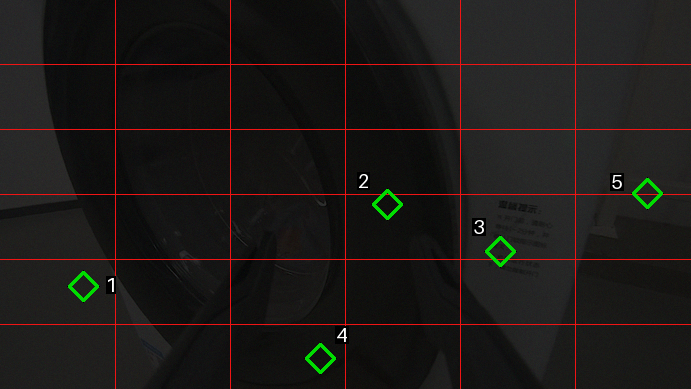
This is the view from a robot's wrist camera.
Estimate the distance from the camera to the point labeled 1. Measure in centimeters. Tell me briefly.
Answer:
It's about 90.3 cm away.
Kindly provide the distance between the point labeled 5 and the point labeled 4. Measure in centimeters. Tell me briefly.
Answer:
That's roughly 89.5 cm.
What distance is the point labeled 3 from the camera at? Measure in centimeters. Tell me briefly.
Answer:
It's about 20.2 cm away.
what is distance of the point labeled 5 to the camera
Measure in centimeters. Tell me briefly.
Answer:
About 78.8 cm from the camera.
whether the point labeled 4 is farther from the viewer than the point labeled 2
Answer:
Yes
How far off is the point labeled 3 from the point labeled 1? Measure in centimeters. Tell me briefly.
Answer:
I get 109.1 cm.
